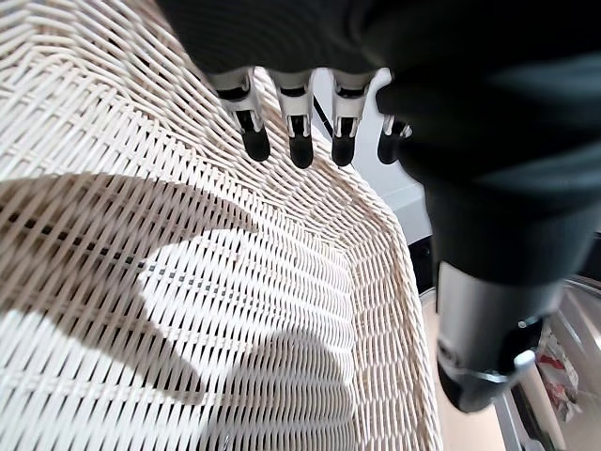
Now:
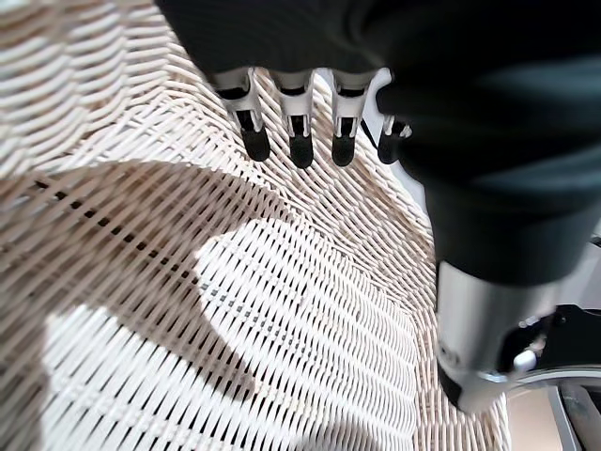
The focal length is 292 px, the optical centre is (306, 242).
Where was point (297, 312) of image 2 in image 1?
[234, 268]
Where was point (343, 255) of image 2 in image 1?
[274, 208]
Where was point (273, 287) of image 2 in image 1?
[205, 248]
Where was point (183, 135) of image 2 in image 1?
[68, 98]
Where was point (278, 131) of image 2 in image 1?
[180, 83]
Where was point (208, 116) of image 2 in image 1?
[95, 73]
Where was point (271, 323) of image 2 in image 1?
[209, 283]
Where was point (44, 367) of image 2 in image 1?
out of view
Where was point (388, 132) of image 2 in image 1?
on the gripper
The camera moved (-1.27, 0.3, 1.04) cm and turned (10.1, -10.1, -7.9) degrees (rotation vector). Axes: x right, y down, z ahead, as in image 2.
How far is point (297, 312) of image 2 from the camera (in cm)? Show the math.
Match in image 1: (234, 268)
Lens distortion: small
Without the rotation = (234, 268) rotated by (-10.1, 10.1, 7.9) degrees = (279, 313)
Parallax in x = 279 - 297 = -18 px
Pixels from centre = 279 - 306 = -27 px
Depth = (focal length * move right - pixels from centre * move ahead) / parallax = (292 * (-1.27) - (-27) * 1.04) / (-18) = (-370.84 - (-28.08)) / (-18) = -342.76 / (-18) = 19.0 cm
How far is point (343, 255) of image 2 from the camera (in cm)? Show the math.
Match in image 1: (274, 208)
Lens distortion: small
Without the rotation = (274, 208) rotated by (-10.1, 10.1, 7.9) degrees = (327, 259)
Parallax in x = 327 - 343 = -16 px
Pixels from centre = 327 - 306 = 21 px
Depth = (focal length * move right - pixels from centre * move ahead) / parallax = (292 * (-1.27) - 21 * 1.04) / (-16) = (-370.84 - 21.84) / (-16) = -392.68 / (-16) = 24.5 cm
